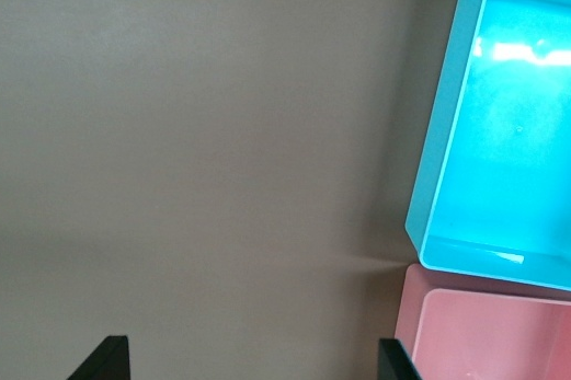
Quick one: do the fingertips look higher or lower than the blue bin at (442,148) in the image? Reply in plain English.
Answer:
In the image, the fingertips appear lower than the blue bin at (442,148).
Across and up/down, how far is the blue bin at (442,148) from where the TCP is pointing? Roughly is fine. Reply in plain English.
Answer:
The offset is 18 cm right and 7 cm up.
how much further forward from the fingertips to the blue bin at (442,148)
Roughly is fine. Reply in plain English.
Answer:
Approximately 29 cm.
